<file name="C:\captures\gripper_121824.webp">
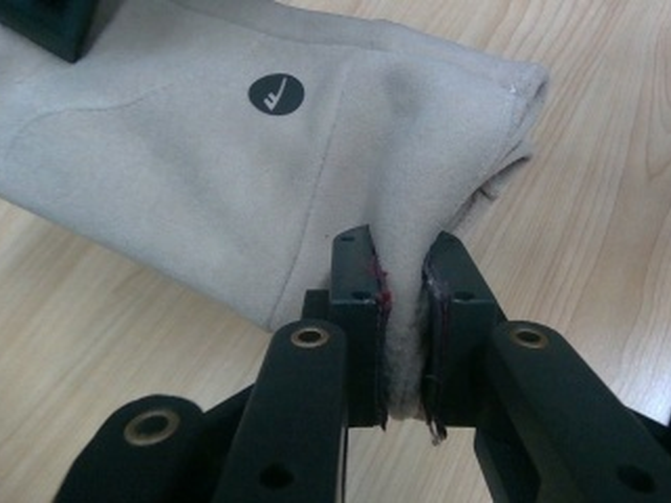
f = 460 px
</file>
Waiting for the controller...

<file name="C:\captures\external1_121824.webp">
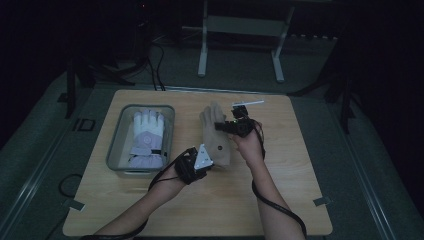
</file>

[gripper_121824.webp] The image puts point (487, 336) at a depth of 7.3 centimetres.
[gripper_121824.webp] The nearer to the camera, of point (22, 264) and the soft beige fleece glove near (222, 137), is the soft beige fleece glove near (222, 137).
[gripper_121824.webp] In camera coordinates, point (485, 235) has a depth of 21.6 centimetres.
